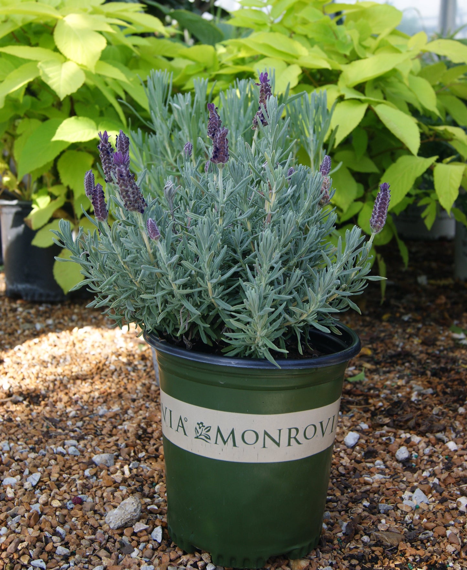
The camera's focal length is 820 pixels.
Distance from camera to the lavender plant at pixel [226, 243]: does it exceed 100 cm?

No

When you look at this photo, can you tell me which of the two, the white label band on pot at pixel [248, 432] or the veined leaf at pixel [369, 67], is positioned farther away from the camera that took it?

The veined leaf

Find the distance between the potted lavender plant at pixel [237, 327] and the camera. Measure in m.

0.685 m

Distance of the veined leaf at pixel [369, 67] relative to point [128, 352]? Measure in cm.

54.4 cm

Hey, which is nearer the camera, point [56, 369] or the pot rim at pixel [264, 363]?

The pot rim at pixel [264, 363]

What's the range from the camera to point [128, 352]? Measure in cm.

124.8 cm

